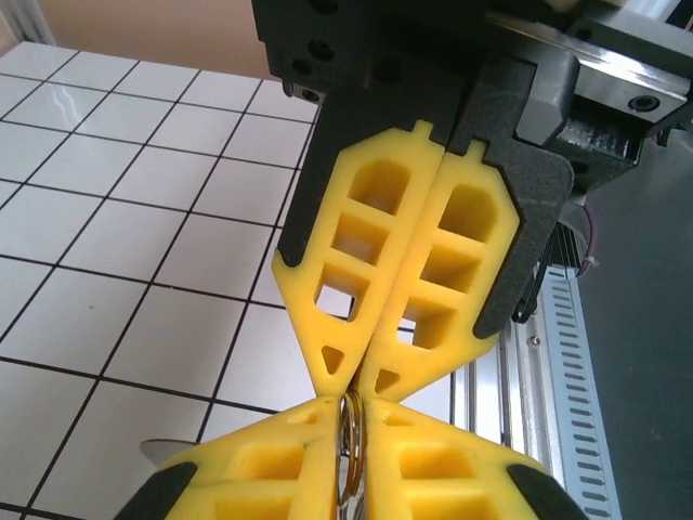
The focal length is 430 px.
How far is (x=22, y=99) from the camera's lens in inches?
23.22

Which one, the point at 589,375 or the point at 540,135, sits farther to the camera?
the point at 589,375

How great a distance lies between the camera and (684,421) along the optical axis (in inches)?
14.57

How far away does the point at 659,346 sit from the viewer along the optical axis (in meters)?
0.41

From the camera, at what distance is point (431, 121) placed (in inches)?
3.41

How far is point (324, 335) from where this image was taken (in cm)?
9.2

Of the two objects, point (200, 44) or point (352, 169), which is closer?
point (352, 169)

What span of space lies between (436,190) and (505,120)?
0.02 m

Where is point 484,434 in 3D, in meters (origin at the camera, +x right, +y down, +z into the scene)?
(0.116, 0.143, 0.353)

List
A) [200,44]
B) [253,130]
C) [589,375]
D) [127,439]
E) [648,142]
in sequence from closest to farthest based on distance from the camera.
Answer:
[127,439] < [589,375] < [253,130] < [648,142] < [200,44]

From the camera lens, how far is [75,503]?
0.30 m

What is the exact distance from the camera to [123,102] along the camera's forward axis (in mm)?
600

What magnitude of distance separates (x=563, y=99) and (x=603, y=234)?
1.619ft

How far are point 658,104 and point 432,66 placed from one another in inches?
2.11

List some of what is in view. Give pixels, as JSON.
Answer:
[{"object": "thin brown keyring", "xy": [361, 447]}]

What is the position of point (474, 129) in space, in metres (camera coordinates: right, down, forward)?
(0.026, -0.026, 0.085)

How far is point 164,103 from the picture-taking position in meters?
0.60

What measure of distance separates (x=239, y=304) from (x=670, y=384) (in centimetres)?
40.9
